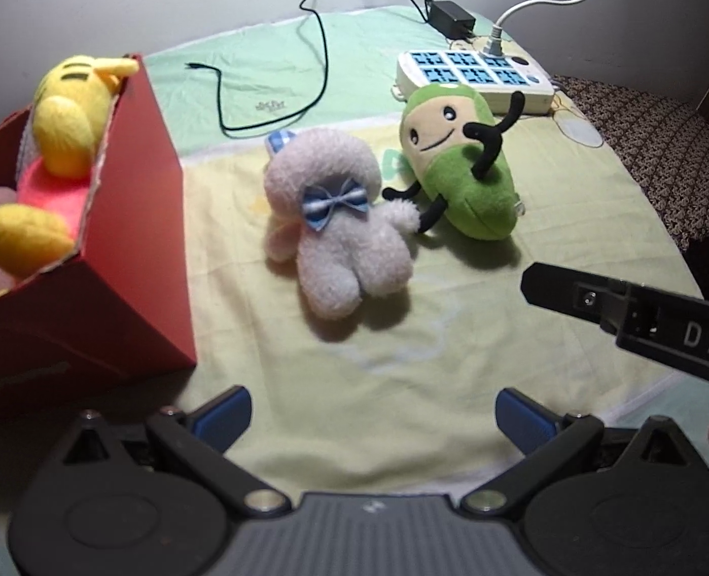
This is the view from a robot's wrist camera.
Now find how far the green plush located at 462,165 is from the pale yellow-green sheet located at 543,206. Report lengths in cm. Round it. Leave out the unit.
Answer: 11
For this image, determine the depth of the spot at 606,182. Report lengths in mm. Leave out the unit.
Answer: 305
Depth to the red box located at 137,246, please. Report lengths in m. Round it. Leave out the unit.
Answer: 0.17
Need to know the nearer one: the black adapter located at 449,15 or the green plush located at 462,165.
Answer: green plush
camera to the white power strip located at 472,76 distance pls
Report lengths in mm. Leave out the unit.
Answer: 328
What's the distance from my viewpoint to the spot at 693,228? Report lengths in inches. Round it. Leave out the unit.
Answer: 18
